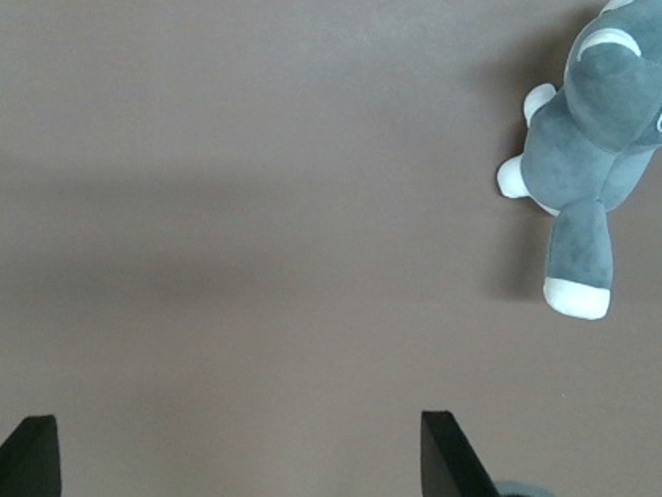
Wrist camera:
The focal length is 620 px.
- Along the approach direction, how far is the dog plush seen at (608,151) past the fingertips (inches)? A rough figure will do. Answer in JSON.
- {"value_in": 13}
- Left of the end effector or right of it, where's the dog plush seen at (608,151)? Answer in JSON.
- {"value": "right"}
